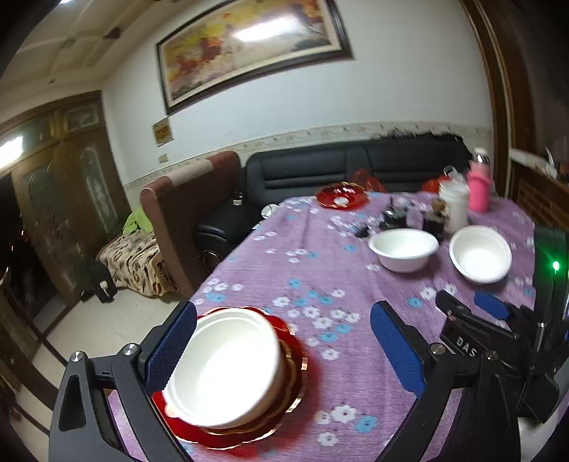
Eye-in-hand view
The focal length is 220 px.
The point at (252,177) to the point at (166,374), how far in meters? 1.67 meters
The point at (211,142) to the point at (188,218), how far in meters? 0.97 meters
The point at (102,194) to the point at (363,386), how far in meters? 3.36 meters
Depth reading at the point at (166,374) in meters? 0.07 meters
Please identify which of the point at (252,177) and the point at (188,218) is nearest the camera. the point at (188,218)
